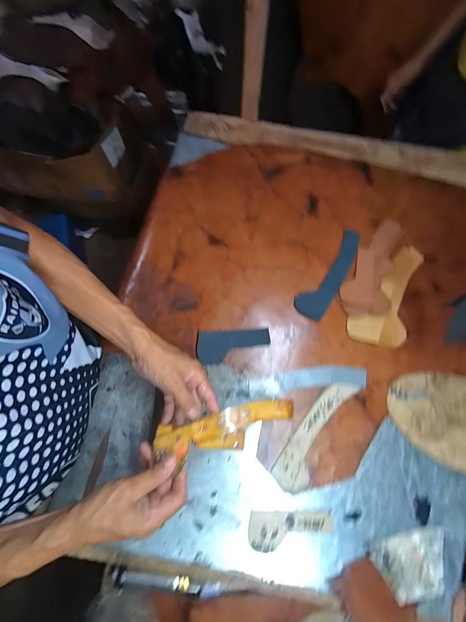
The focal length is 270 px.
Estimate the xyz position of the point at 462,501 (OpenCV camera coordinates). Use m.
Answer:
(0.352, 0.292, 0.409)

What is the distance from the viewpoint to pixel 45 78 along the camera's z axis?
1.280 meters

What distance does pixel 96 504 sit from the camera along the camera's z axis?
28.7cm

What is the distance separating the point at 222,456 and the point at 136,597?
8.96 inches

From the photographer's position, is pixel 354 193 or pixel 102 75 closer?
pixel 354 193

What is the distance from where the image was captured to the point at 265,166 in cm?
57.0

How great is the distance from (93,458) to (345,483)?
0.392m

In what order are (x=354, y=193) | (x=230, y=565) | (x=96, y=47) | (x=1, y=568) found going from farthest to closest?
(x=96, y=47) > (x=354, y=193) > (x=230, y=565) > (x=1, y=568)

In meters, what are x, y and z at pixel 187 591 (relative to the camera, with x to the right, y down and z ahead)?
(-0.063, 0.393, 0.374)

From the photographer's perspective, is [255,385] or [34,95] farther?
[34,95]

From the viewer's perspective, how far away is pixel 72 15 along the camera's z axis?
1244 millimetres

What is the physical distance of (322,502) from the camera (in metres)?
0.409

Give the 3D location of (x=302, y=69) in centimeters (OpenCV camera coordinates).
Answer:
(27.2, -95.4, 105.2)

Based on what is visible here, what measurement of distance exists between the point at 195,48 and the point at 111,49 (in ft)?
1.366

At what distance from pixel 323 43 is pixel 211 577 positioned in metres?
1.510

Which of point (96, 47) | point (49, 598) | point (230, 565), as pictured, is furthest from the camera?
point (96, 47)

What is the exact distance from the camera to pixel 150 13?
3.661 ft

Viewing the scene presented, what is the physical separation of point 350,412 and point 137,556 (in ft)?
1.245

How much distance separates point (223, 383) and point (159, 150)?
1.429 metres

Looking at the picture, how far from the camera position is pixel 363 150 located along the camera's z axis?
589mm

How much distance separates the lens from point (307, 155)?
22.93 inches

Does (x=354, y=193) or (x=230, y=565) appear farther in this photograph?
(x=354, y=193)

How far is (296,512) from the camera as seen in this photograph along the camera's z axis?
403 mm
